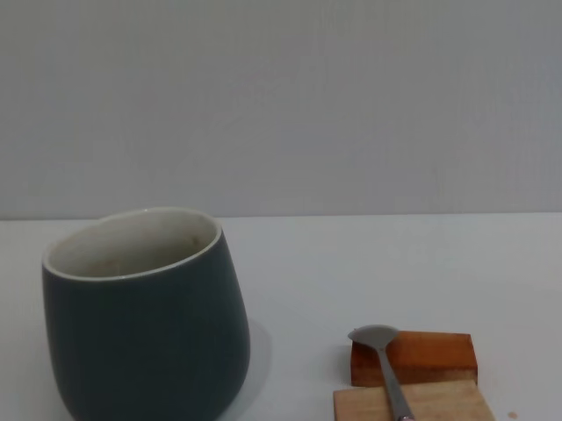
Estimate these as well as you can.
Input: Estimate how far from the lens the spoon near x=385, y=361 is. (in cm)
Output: About 26.1 cm.
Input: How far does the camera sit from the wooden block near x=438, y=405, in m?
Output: About 0.214 m.
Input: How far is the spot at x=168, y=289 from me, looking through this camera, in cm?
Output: About 22.1 cm.
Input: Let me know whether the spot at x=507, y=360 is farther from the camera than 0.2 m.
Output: Yep.
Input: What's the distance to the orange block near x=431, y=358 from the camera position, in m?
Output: About 0.262 m.
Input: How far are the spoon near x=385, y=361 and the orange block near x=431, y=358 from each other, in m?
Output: About 0.022 m.
